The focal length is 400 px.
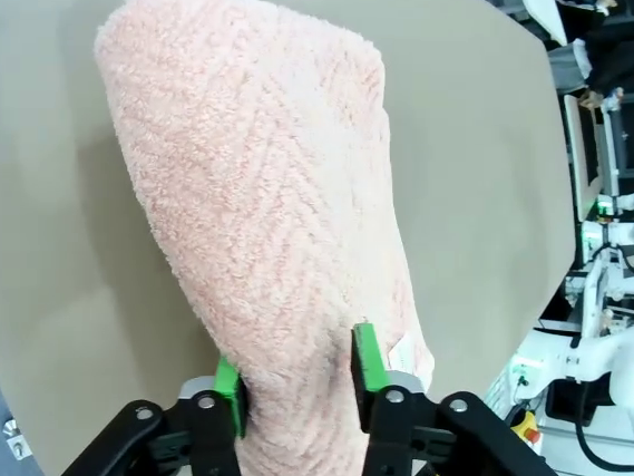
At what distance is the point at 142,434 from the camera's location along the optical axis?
0.09 m

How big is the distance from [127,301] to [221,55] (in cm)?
14.1

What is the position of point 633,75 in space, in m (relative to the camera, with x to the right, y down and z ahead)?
(1.639, -0.836, 1.489)

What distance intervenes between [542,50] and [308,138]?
1022mm

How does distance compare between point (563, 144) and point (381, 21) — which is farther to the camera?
point (563, 144)

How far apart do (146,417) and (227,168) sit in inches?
2.94

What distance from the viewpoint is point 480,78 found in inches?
20.12

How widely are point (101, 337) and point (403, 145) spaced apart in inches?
11.80

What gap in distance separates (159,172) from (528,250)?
2.219 ft

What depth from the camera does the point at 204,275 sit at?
12.1 centimetres

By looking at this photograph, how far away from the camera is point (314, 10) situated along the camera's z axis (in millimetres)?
287

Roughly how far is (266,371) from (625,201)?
2.94 m

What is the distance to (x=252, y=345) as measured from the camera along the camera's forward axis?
0.411 ft

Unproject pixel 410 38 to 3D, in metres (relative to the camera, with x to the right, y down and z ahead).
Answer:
(0.100, -0.211, 0.384)

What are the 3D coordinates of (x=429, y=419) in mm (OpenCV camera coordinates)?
(31, 49, 99)

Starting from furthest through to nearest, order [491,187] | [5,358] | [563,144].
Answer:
1. [563,144]
2. [491,187]
3. [5,358]

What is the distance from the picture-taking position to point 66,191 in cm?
17.2

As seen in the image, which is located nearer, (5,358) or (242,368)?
(242,368)

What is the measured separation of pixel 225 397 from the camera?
110mm

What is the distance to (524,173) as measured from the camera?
2.079ft

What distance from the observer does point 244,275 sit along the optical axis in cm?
12.2

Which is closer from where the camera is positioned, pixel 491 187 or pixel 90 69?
pixel 90 69

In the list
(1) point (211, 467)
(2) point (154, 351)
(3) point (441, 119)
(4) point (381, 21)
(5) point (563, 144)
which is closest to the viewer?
(1) point (211, 467)
